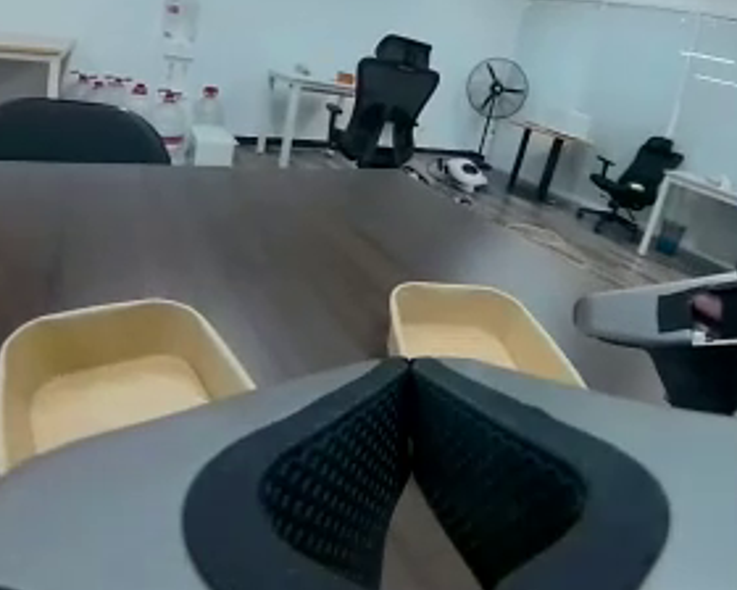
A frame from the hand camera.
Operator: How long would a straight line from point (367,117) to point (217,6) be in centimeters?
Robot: 159
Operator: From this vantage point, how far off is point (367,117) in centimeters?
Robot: 211
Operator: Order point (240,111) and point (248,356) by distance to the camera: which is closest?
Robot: point (248,356)
